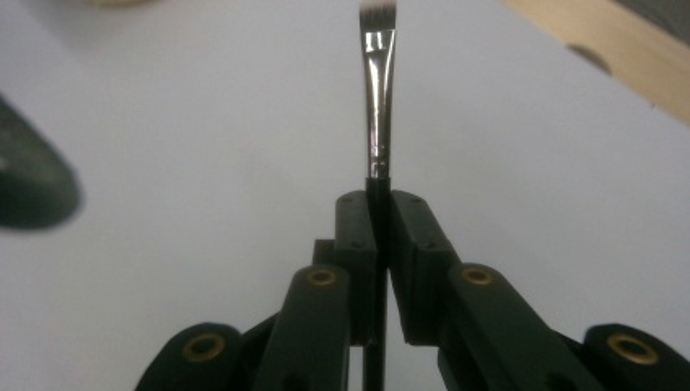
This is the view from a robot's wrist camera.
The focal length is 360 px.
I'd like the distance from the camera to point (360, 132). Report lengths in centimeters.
Somewhere near 21.7 centimeters.

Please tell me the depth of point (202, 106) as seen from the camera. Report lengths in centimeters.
21.9 centimeters, roughly.

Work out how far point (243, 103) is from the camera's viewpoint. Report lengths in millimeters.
Its depth is about 221 millimeters.

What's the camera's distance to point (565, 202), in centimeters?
20.7 centimeters or so.

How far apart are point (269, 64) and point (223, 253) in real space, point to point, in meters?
Looks like 0.125 meters.

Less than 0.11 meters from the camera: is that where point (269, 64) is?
No.

